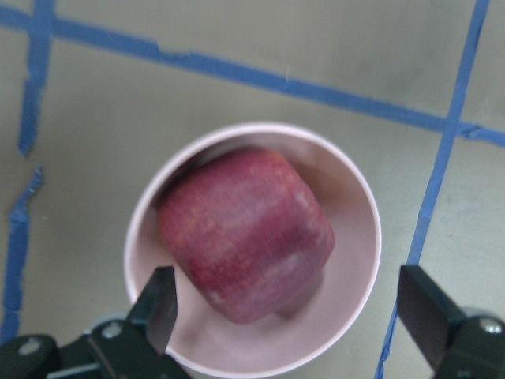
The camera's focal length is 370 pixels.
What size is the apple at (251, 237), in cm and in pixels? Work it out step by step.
Physical size ≈ 7.4 cm
Edge pixels: (203, 165), (293, 300)
Size in the image = √((293 − 203)² + (300 − 165)²) = 162 px
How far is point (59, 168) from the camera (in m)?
0.192
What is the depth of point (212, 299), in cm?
15.5
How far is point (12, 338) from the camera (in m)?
0.202
